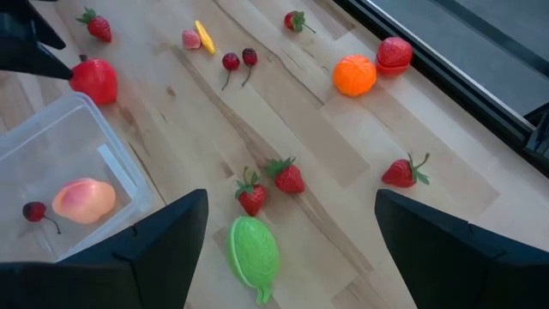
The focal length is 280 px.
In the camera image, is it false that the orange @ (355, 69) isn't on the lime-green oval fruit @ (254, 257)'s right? Yes.
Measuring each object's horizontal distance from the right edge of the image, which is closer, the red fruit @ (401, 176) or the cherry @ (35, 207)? The red fruit.
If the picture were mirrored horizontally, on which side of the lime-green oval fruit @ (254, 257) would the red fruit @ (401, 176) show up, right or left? Left.
